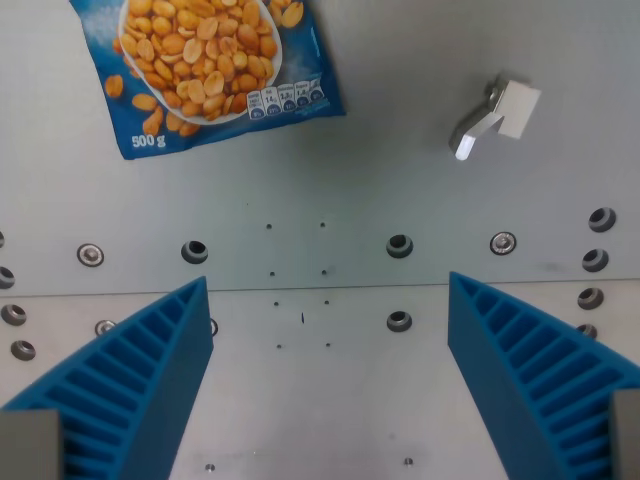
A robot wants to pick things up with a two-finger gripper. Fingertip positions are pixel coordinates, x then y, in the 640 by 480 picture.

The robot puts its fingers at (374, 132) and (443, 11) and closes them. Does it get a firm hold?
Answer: No

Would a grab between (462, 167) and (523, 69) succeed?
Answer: Yes

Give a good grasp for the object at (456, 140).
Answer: [[461, 97], [522, 143]]

